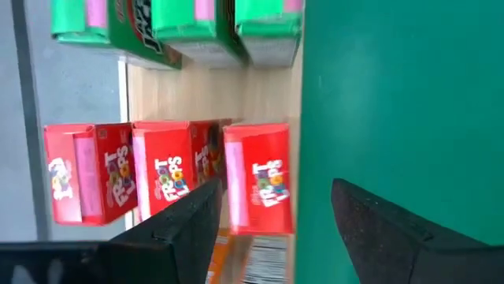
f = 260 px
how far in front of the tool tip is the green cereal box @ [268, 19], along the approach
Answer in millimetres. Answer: Estimated 63 millimetres.
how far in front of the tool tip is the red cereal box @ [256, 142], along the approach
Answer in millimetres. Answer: Estimated 50 millimetres.
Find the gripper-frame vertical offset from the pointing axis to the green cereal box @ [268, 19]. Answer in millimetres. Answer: Move 73 millimetres up.
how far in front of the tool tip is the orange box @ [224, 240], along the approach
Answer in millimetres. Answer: Estimated 123 millimetres.
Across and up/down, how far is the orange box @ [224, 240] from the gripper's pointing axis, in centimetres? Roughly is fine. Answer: You'd move 4 centimetres left and 13 centimetres down.
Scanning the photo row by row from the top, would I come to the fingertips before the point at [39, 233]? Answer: Yes.
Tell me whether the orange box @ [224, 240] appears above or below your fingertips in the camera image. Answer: In the camera image, the orange box @ [224, 240] is below the fingertips.
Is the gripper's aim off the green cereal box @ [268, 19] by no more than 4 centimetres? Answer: no
